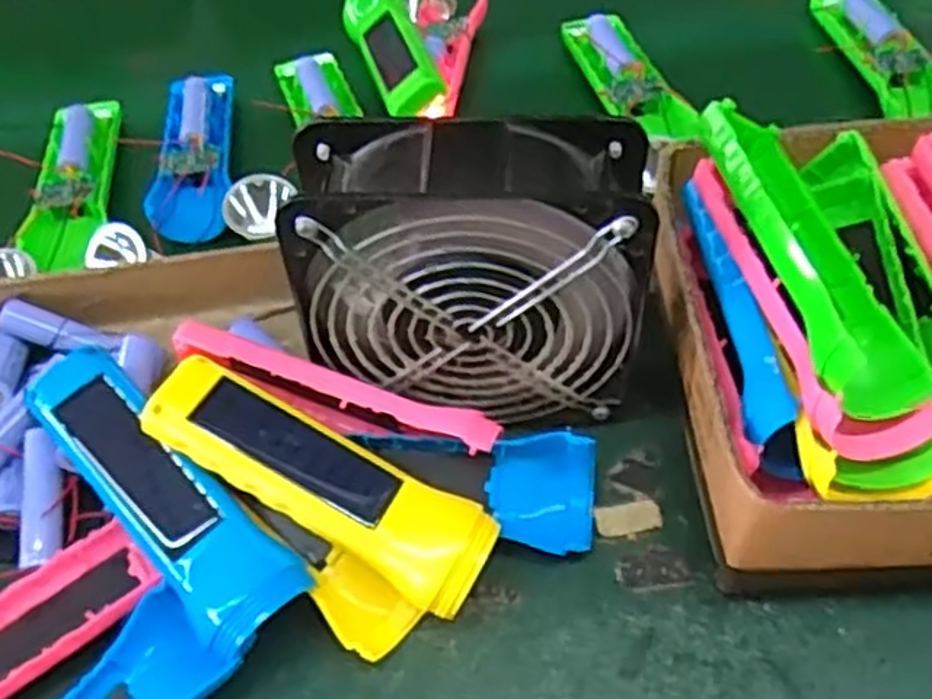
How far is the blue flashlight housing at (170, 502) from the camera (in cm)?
39.5
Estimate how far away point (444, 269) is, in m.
0.383
